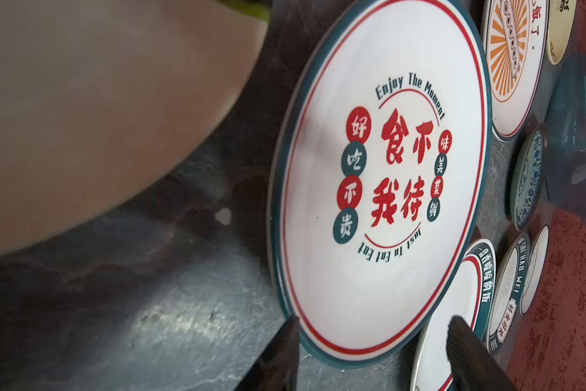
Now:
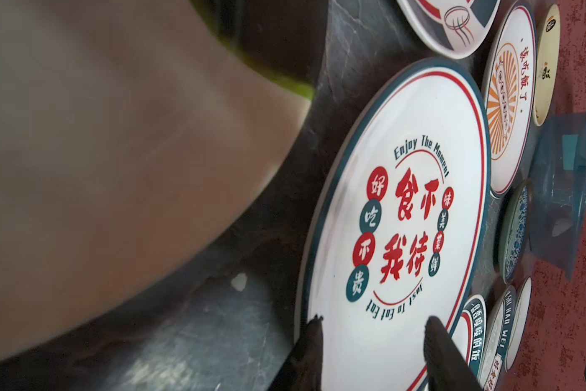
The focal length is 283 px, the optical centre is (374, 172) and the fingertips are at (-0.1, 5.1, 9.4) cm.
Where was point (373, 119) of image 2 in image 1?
[338, 47]
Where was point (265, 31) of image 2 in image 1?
out of view
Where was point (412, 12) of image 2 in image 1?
out of view
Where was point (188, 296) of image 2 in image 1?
[172, 227]
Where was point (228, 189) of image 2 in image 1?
[187, 117]
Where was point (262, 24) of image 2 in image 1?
out of view
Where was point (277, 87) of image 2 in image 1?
[228, 9]
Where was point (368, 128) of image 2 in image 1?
[333, 58]
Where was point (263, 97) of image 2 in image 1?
[214, 21]
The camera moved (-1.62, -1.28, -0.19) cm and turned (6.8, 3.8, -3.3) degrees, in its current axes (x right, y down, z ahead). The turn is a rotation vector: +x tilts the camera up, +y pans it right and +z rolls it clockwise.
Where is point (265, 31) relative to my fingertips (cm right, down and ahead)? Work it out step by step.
Match in image 1: out of view, so can't triangulate
Estimated depth ≈ 8.5 cm
Right of the camera ≈ -3.3 cm
Down from the camera ≈ -4.0 cm
Offset = (right, down, depth) - fingertips = (-3.3, -4.0, 8.5) - (-0.1, 5.1, 9.4) = (-3.2, -9.1, -0.9) cm
Would closing now pinch that exact spot? no
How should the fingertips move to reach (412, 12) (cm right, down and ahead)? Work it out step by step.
Match in image 1: out of view, so can't triangulate
Estimated depth ≈ 12.9 cm
Right of the camera ≈ 1.7 cm
Down from the camera ≈ -6.8 cm
Offset = (right, down, depth) - fingertips = (1.7, -6.8, 12.9) - (-0.1, 5.1, 9.4) = (1.8, -11.9, 3.5) cm
Would closing now pinch that exact spot? no
